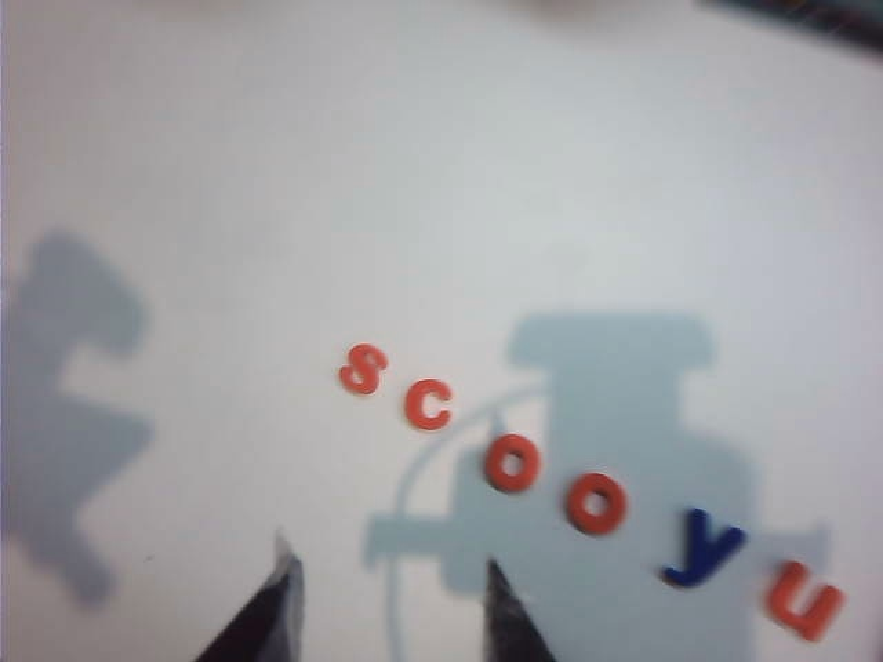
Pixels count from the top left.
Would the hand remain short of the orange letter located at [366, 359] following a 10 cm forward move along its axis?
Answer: Yes
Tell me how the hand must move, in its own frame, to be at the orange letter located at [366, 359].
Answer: 3.7 cm left / 9.6 cm down / 19.8 cm forward
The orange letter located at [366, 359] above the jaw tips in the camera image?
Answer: Yes
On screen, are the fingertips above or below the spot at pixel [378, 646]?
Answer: Above
